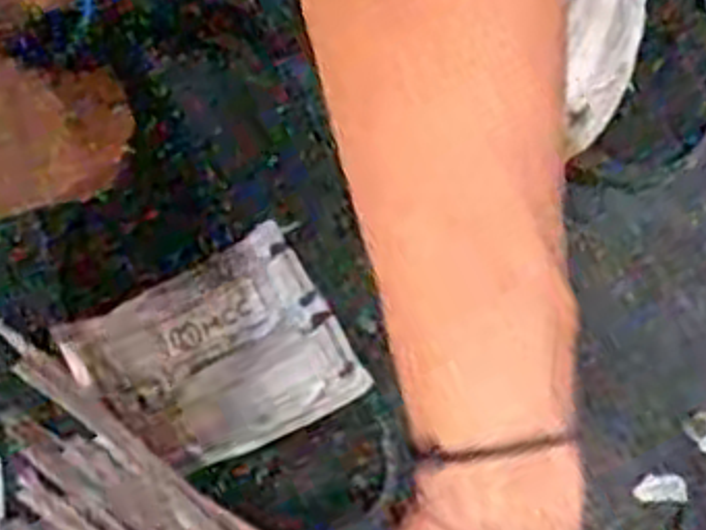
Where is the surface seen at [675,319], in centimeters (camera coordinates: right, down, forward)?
(14.6, 2.5, 57.9)

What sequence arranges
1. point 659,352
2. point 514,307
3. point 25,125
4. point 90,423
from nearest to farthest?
1. point 514,307
2. point 25,125
3. point 90,423
4. point 659,352

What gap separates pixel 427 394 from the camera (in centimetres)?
39.4

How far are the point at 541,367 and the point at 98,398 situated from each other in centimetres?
21.8

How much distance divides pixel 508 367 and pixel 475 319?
17 mm

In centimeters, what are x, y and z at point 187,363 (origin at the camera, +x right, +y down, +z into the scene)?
(-6.7, 4.0, 52.7)

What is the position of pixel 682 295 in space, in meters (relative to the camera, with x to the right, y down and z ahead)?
(0.149, 0.014, 0.581)

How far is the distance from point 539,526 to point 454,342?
0.060 meters

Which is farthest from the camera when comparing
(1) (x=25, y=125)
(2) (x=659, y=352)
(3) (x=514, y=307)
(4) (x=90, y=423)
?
(2) (x=659, y=352)

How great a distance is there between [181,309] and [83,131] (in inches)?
3.56

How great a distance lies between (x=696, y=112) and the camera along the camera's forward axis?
59.4 cm

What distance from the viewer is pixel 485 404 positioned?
383 millimetres

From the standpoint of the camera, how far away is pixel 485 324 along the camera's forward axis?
0.381 meters

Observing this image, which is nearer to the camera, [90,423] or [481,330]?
[481,330]

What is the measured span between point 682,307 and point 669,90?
10.2 centimetres

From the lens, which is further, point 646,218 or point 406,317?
point 646,218

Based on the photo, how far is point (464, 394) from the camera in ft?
1.266

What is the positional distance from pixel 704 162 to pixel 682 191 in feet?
0.056

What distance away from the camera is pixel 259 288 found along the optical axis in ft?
1.700

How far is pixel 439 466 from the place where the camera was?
39.4 cm

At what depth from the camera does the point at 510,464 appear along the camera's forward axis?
14.97 inches

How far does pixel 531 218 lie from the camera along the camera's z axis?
374mm
